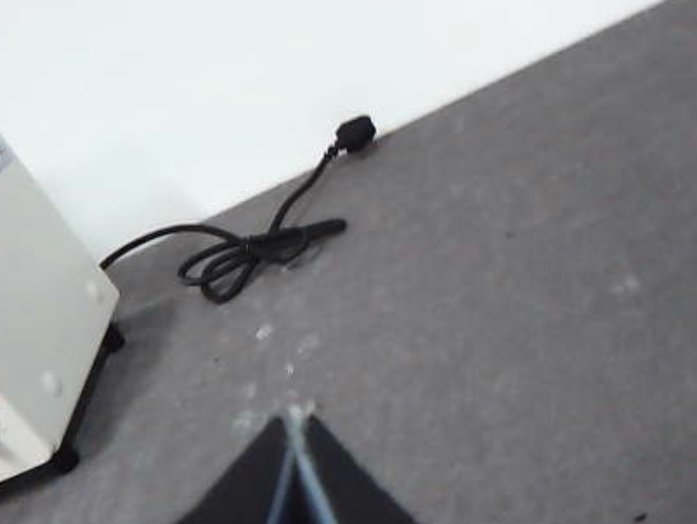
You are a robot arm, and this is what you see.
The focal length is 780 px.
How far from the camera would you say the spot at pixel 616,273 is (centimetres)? 43.7 cm or so.
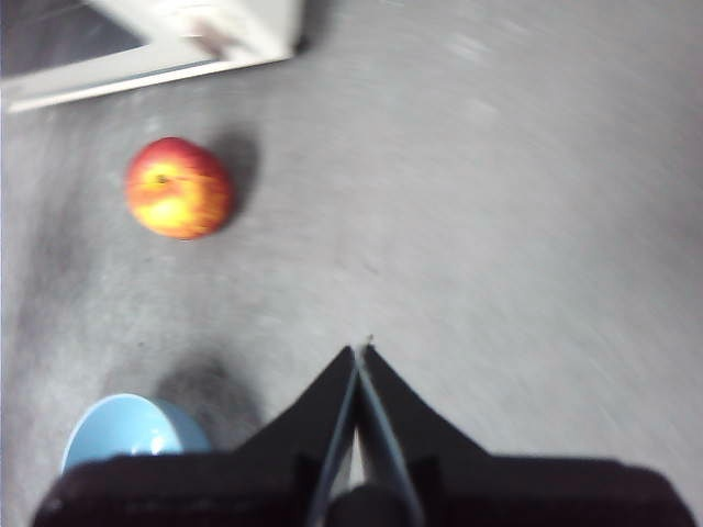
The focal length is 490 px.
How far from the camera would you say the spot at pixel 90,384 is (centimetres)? 43.8 cm or so.
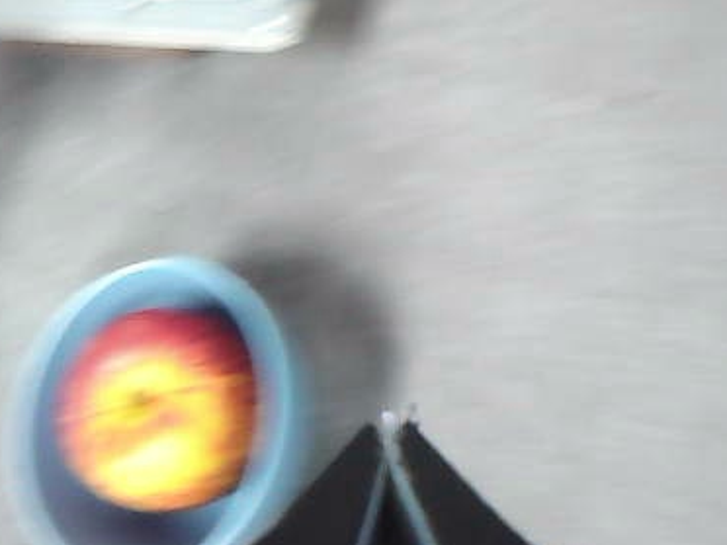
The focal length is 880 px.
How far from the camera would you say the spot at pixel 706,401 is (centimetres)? 28.9 cm or so.
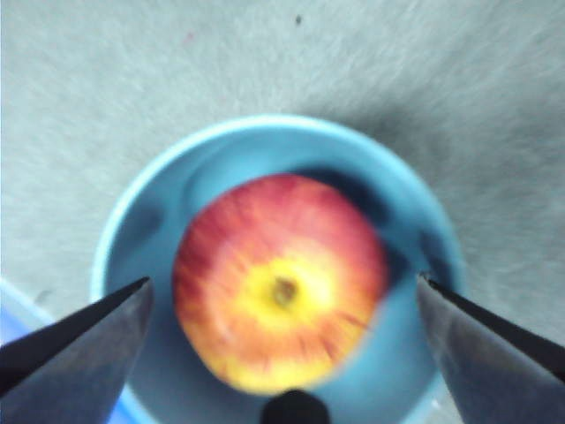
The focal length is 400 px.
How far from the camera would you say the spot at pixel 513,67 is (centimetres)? 17.1 cm or so.
